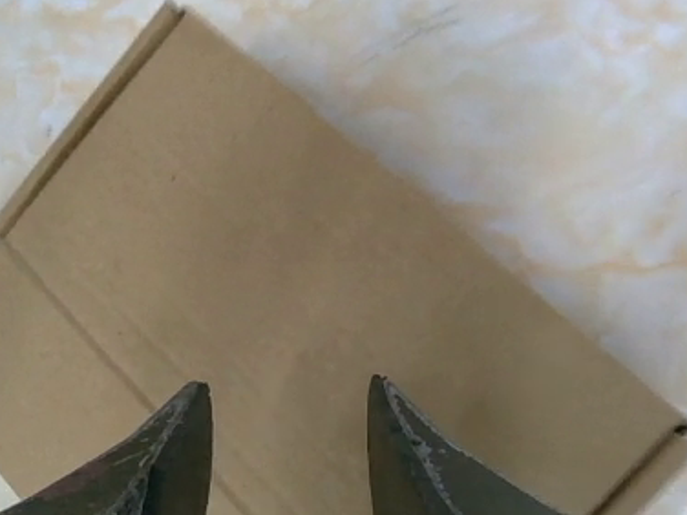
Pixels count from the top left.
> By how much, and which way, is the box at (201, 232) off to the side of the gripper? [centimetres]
2.6 cm left
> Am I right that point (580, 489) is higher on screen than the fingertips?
no
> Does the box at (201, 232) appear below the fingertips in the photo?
no
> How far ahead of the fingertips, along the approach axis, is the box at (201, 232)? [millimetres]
approximately 61 mm
